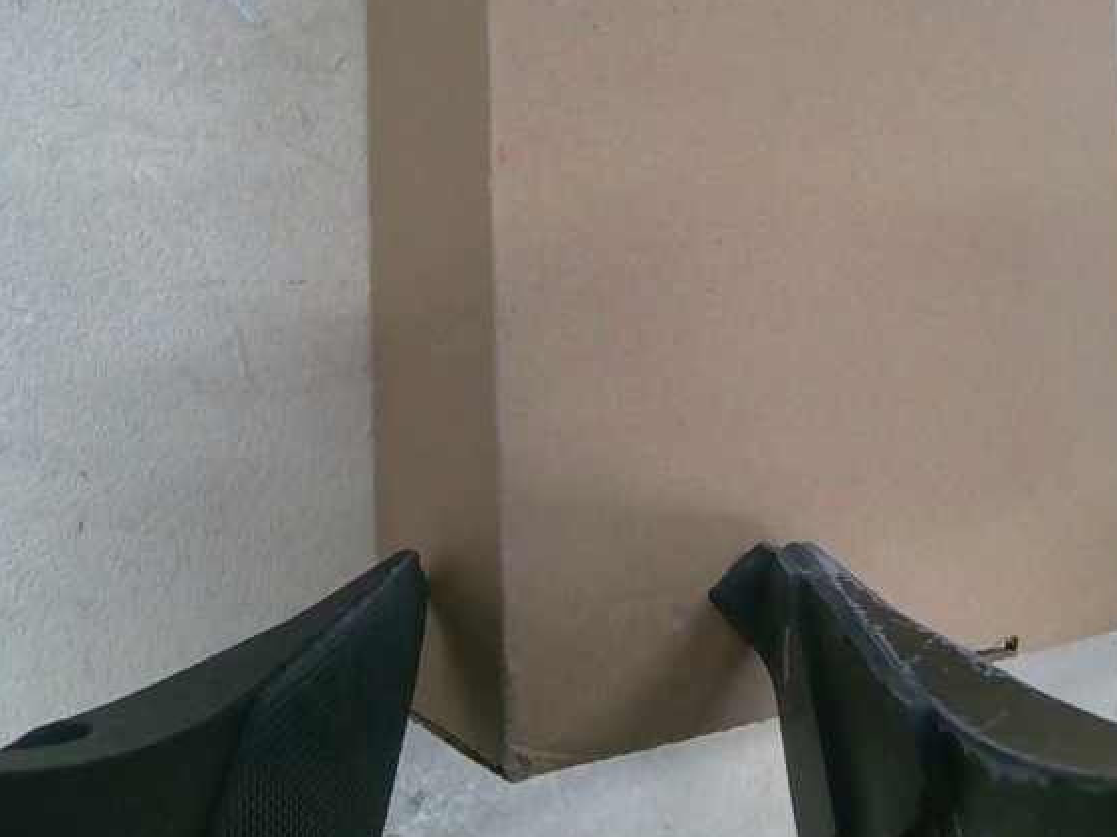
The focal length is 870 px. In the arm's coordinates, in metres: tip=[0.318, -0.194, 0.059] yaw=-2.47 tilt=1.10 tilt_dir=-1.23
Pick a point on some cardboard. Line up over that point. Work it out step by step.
Cardboard: at (751, 178)
Going straight down, the gripper lands at: (607, 559)
Error right in the picture ≈ 0.020 m
Error up in the picture ≈ 0.068 m
Picture right, in the arm's axes = (cos(yaw), sin(yaw)) = (cos(-2.47), sin(-2.47)) = (-0.783, -0.622)
Picture up, in the arm's axes = (-sin(yaw), cos(yaw)) = (0.622, -0.783)
Move = error right × picture right + error up × picture up = 0.020 × (-0.783, -0.622) + 0.068 × (0.622, -0.783) = (0.027, -0.066) m
Goal = tip + move = (0.318, -0.194) + (0.027, -0.066) = (0.345, -0.260) m
Length of the move = √(0.027² + (-0.066)²) = 0.071 m
Lined up before moving (within 0.02 m)? 0.071 ≥ 0.02, so no
